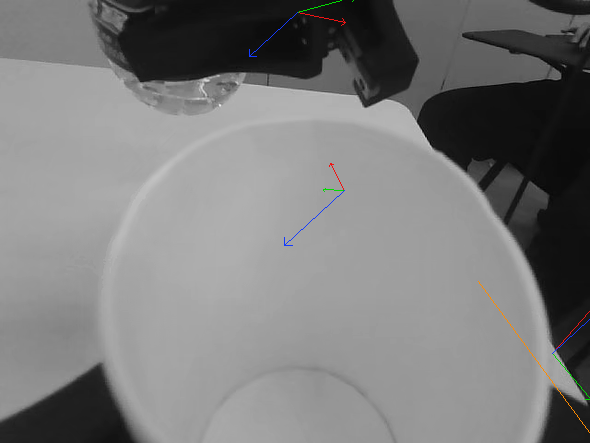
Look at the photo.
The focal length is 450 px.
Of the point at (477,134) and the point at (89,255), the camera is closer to the point at (89,255).
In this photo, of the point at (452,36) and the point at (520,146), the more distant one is the point at (452,36).
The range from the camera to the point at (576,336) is 108.7 centimeters.
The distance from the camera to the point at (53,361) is 20.2 centimeters.
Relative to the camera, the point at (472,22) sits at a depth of 168.5 centimeters.
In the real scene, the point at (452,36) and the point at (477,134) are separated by 79.5 centimeters, point to point.
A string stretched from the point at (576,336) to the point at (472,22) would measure 115.2 centimeters.
